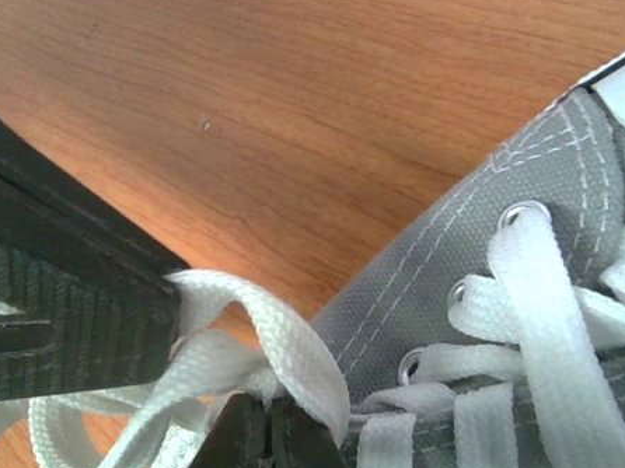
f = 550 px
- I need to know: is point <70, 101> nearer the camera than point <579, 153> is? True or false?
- False.
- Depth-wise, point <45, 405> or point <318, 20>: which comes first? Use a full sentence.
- Of point <45, 405> and point <318, 20>, the lower depth value goes to point <45, 405>.
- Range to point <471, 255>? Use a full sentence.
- Point <471, 255> has a depth from the camera of 99 millimeters.
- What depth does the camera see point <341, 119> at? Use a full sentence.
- From the viewpoint of this photo, point <341, 119> is 169 millimeters away.
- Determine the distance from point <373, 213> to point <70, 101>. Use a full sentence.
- As the crow flies, point <373, 213> to point <70, 101> is 153 millimeters.
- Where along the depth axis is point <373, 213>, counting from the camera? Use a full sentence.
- The range from the camera to point <373, 213> is 156 millimeters.
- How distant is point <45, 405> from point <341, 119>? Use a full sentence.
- The real-world distance between point <341, 119> and point <45, 405> is approximately 115 millimeters.
